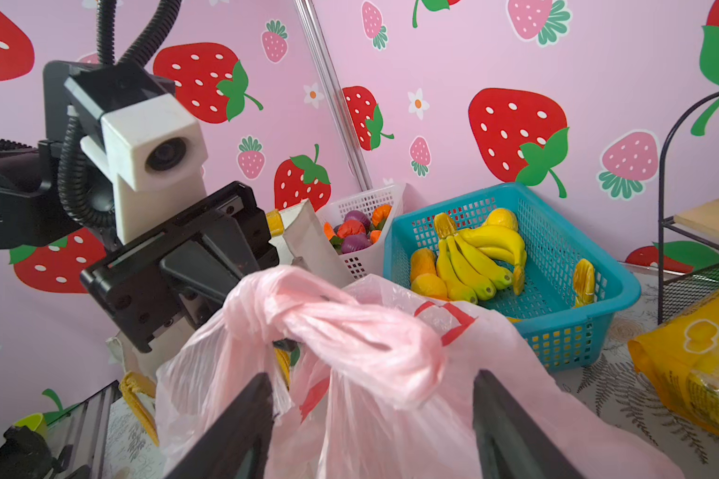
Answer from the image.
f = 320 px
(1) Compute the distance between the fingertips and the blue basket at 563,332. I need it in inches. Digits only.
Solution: 11.9
